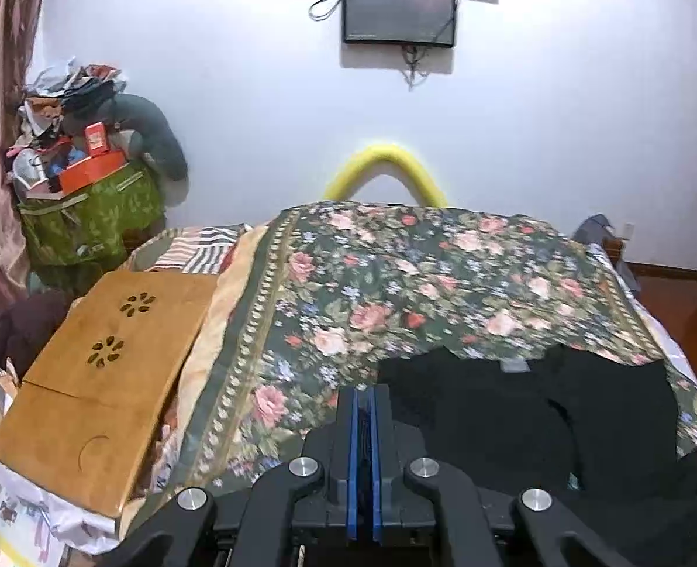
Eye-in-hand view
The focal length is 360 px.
Input: Please report the distance between the lens and the spot at (x=537, y=313). (in centimeters)
Output: Roughly 47.9 centimetres
Input: Is the spot at (x=417, y=17) in front of the spot at (x=355, y=318), as seen from the camera?
Output: No
Input: How far into the scene is the spot at (x=258, y=62), counting from the camera in centimeters?
Output: Roughly 117.6 centimetres
Input: Check whether the distance from the camera to the spot at (x=286, y=195) is below 70 centimetres.
Output: No
Input: Give the 3D distance separating the spot at (x=258, y=62) and the spot at (x=286, y=195). (in centimeters)
Output: Roughly 58.3 centimetres
Input: If you stretched a string from the spot at (x=355, y=318) straight to the spot at (x=537, y=313), how long would it be in centimeters?
Output: Roughly 28.1 centimetres
Input: Check which of the spot at (x=183, y=70) and the spot at (x=167, y=198) is farther from the camera.
Output: The spot at (x=167, y=198)
